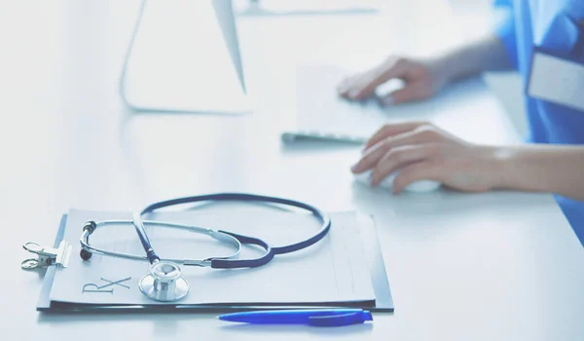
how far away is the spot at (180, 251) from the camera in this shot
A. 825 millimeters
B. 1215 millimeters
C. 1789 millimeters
B

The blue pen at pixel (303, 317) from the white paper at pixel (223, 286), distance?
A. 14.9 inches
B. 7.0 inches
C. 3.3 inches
C

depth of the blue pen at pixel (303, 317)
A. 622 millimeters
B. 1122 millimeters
B

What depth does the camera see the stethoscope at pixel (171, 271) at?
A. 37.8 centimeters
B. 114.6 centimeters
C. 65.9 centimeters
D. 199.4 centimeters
B

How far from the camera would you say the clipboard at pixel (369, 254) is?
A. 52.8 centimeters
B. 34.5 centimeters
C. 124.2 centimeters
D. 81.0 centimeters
C

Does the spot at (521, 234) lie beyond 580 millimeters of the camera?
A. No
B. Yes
B

